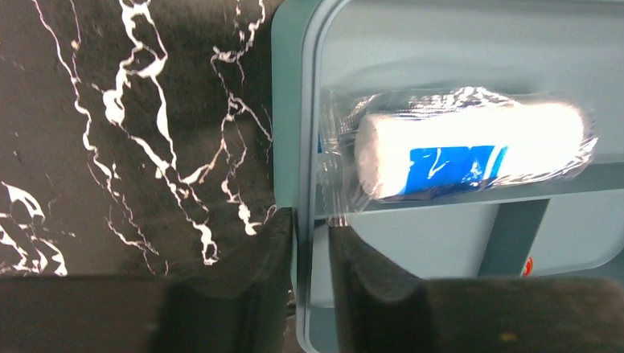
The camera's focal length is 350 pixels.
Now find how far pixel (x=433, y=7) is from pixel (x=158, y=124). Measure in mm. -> The distance is about 173 mm.
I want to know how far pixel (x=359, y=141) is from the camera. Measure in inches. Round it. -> Roughly 5 in from the viewpoint.
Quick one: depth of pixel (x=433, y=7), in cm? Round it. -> Approximately 12 cm.
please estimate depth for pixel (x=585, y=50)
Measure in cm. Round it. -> 14 cm, roughly.
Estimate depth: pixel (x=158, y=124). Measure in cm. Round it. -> I'd estimate 22 cm.
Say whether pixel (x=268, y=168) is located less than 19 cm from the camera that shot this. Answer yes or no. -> no
